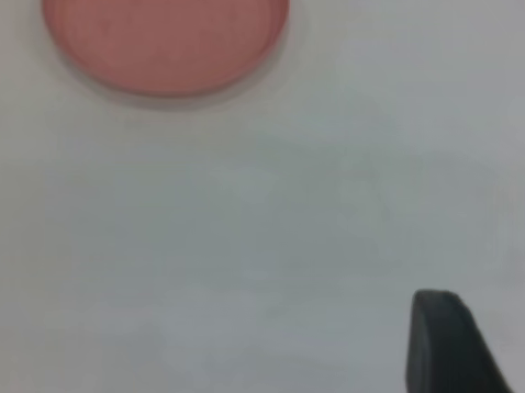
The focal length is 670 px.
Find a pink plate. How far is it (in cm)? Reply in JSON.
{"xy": [166, 3], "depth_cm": 57.4}
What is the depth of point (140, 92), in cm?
52.5
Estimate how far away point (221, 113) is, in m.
0.523
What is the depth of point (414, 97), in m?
0.541
